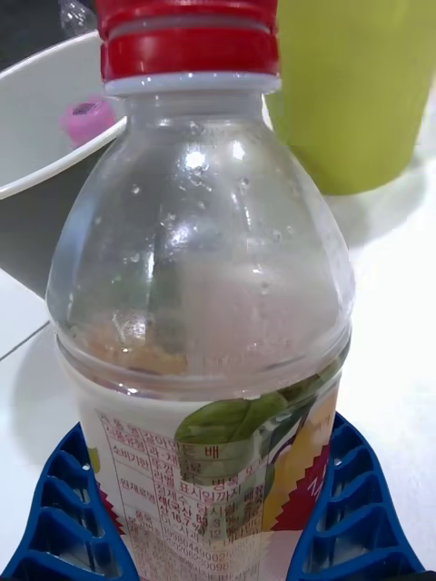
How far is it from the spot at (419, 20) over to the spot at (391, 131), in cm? 9.7
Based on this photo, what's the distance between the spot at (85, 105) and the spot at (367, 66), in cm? 23.7
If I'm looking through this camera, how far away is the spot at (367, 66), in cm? 30.0
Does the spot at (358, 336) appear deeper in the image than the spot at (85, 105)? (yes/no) Yes.
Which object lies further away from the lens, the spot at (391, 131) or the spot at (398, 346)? spot at (391, 131)
